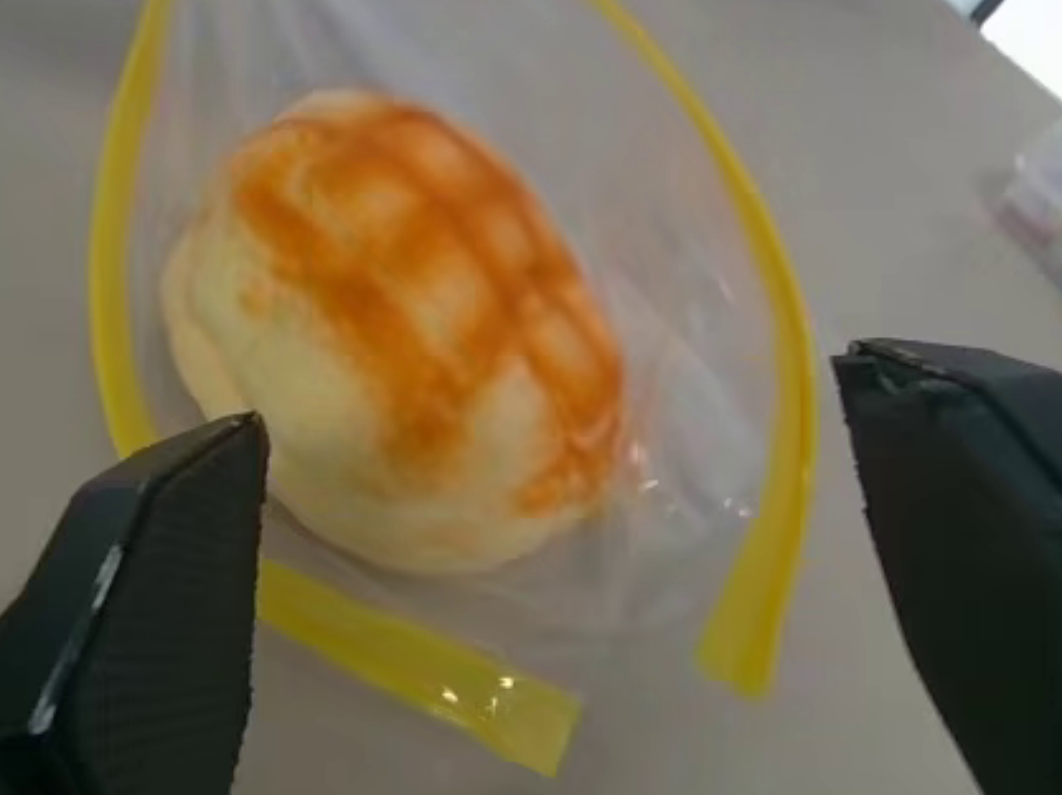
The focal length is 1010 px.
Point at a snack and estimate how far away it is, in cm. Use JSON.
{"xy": [377, 290], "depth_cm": 15.4}
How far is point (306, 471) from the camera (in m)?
0.158
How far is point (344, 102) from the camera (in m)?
0.176
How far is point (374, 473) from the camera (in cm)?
15.4
